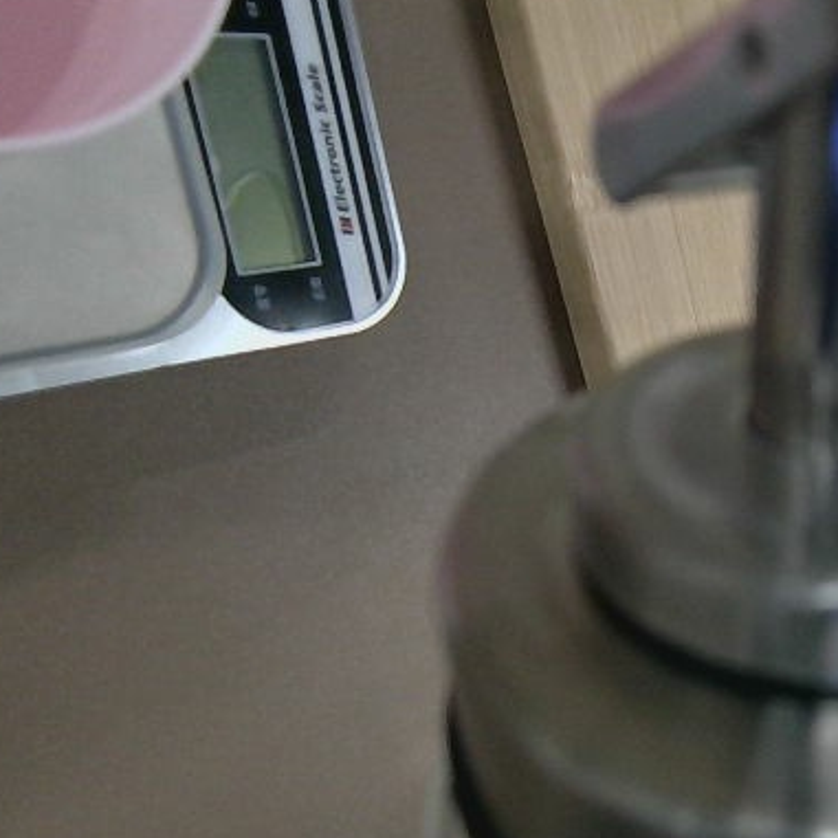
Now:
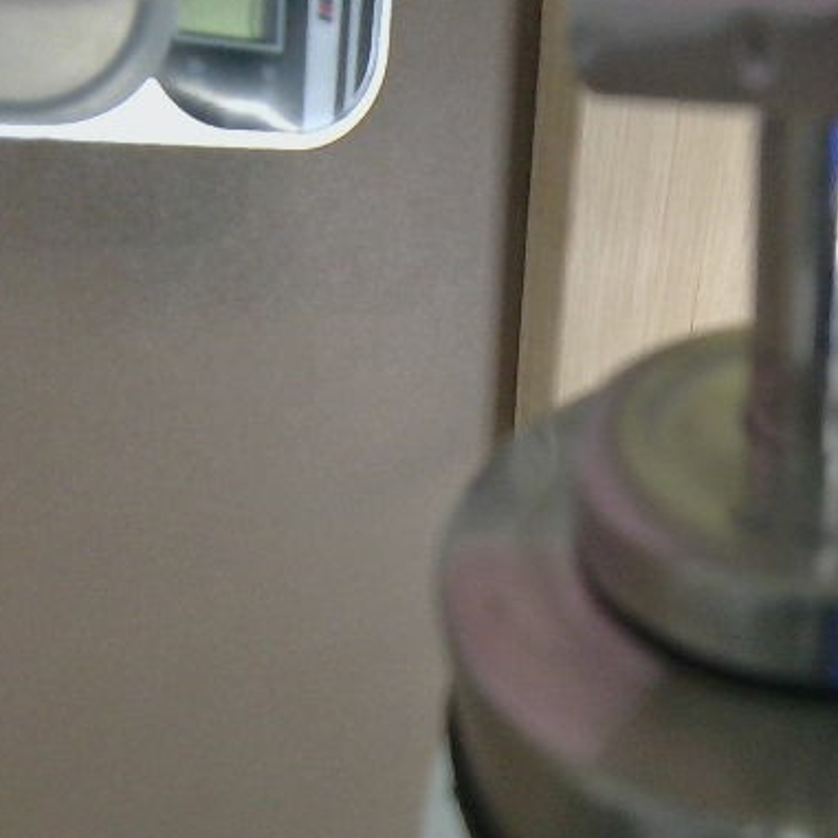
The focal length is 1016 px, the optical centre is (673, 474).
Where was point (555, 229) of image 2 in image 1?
[599, 355]
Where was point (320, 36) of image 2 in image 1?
[347, 246]
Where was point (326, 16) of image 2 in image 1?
[348, 230]
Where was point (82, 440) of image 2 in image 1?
[252, 613]
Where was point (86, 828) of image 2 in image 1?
out of view
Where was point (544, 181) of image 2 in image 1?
[579, 319]
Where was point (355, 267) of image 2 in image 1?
[439, 428]
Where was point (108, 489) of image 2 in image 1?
[282, 652]
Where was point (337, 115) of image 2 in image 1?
[379, 301]
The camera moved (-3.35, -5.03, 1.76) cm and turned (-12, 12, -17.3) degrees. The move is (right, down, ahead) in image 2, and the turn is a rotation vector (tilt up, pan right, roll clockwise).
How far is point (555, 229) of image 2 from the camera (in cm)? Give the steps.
Same point in image 1: (599, 355)
Lens distortion: small
Without the rotation = (599, 355) rotated by (12, -12, 17.3) degrees = (448, 72)
Parallax in y = 72 - 229 = -157 px
Pixels from centre = 72 - 474 = -402 px
Depth = (focal length · move down - pixels from centre · move ahead) / parallax = (1016 · (-5.03) - (-402) · 1.76) / (-157) = (-5110.48 - (-707.52)) / (-157) = -4402.96 / (-157) = 28.0 cm
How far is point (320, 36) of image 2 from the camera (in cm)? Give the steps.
Same point in image 1: (347, 246)
Lens distortion: small
Without the rotation = (347, 246) rotated by (12, -12, 17.3) degrees = (190, -166)
Parallax in y = -166 - 36 = -202 px
Pixels from centre = -166 - 474 = -640 px
Depth = (focal length · move down - pixels from centre · move ahead) / parallax = (1016 · (-5.03) - (-640) · 1.76) / (-202) = (-5110.48 - (-1126.4)) / (-202) = -3984.08 / (-202) = 19.7 cm
